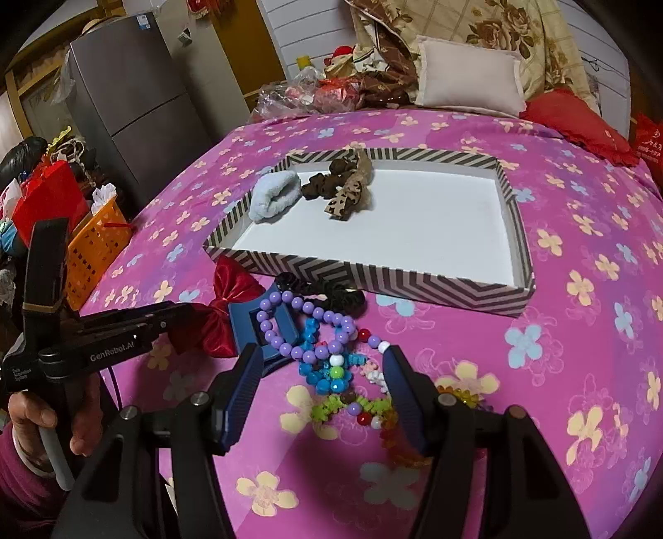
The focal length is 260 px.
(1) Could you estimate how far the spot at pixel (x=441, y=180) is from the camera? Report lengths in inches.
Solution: 12
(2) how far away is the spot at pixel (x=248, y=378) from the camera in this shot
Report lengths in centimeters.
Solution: 10
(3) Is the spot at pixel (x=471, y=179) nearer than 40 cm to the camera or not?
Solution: Yes.
